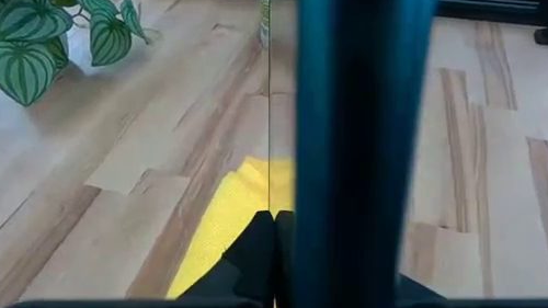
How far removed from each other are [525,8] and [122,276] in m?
0.547

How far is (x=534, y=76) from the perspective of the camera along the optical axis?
1.300 ft

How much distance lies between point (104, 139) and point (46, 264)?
130 millimetres

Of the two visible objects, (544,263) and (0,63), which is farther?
(0,63)

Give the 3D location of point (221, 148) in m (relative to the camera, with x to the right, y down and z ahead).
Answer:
(-0.048, -0.005, 0.327)

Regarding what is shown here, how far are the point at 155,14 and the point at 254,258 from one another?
0.521 m

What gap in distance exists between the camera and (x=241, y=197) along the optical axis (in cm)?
28.4

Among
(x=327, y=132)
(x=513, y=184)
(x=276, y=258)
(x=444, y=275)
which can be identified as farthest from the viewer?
(x=513, y=184)

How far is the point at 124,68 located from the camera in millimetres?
421

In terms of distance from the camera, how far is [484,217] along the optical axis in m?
0.275

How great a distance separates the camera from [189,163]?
314 millimetres

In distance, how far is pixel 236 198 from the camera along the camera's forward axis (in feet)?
0.932

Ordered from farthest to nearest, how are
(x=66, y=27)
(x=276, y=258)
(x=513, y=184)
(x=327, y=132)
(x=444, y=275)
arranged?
(x=66, y=27) > (x=513, y=184) > (x=444, y=275) > (x=276, y=258) > (x=327, y=132)

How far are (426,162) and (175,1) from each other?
0.434m

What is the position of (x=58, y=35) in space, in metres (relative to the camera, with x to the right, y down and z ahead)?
(-0.211, -0.116, 0.340)

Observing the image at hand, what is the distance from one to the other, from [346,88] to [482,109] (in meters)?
0.373

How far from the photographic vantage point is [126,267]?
9.63 inches

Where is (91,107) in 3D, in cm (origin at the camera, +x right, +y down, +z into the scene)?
(-19.5, -4.9, 37.1)

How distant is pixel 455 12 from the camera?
0.485m

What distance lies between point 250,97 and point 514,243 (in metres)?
0.264

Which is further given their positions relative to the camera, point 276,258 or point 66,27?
point 66,27

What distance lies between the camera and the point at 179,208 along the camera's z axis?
281 mm

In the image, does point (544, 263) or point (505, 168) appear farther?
point (505, 168)
